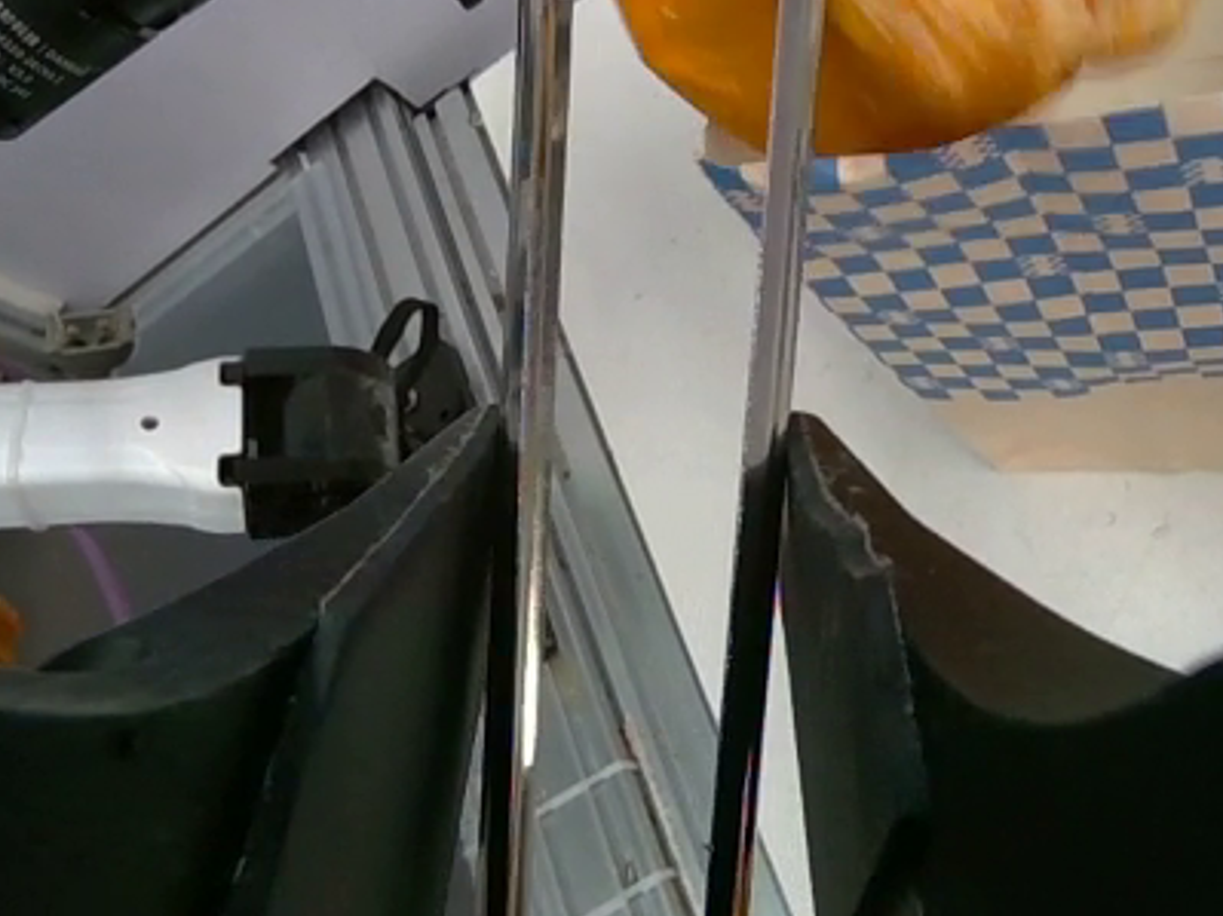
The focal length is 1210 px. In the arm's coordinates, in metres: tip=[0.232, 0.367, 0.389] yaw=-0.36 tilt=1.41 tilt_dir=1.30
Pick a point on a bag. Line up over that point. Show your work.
Bag: at (1154, 274)
Spot straight below the gripper: (1138, 783)
Gap right in the picture ~ 0.052 m
Gap up in the picture ~ 0.098 m
Picture right, in the arm's axes = (cos(yaw), sin(yaw)) = (cos(-0.36), sin(-0.36)) = (0.936, -0.352)
Picture up, in the arm's axes = (-sin(yaw), cos(yaw)) = (0.352, 0.936)
Move = gap right * picture right + gap up * picture up = 0.052 * (0.936, -0.352) + 0.098 * (0.352, 0.936) = (0.083, 0.073) m
Target = tip + move = (0.232, 0.367) + (0.083, 0.073) = (0.315, 0.440) m
Distance to move = sqrt(0.083**2 + 0.073**2) = 0.111 m
Lined up before the move (within 0.02 m)? 0.111 >= 0.02, so no
